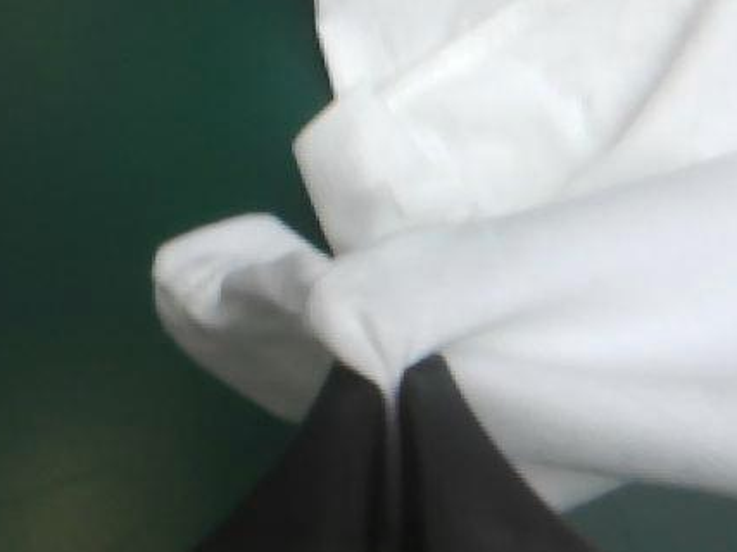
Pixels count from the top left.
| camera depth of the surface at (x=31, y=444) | 28.2 cm |
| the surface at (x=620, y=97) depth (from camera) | 25.8 cm |
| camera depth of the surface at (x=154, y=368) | 28.0 cm |
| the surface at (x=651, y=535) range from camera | 25.8 cm |
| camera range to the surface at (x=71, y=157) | 28.5 cm |
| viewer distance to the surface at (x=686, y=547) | 25.9 cm |
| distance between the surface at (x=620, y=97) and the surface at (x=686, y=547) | 13.5 cm |
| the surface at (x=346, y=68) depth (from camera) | 26.7 cm |
